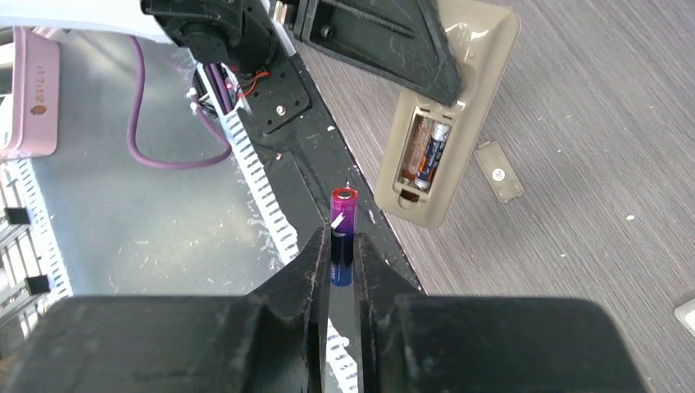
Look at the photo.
<question>Is point (384, 354) in front of point (292, 177), as seen from the camera? Answer yes or no.</question>
<answer>yes</answer>
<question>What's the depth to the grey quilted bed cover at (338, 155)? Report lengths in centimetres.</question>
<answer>can't see any grey quilted bed cover</answer>
<question>Which of the purple-blue battery at (342, 215) and point (489, 203) is at the greater distance from the camera?</question>
<answer>point (489, 203)</answer>
<question>Find the distance between the loose battery cover at (498, 170) and the camera. Report lengths in centimetres.</question>
<answer>33.7 centimetres</answer>
